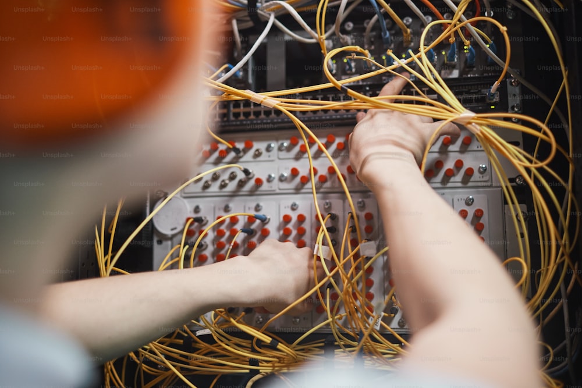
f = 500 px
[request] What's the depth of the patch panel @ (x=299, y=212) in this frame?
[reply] 0.644 m.
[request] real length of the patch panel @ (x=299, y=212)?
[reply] 0.440 m.
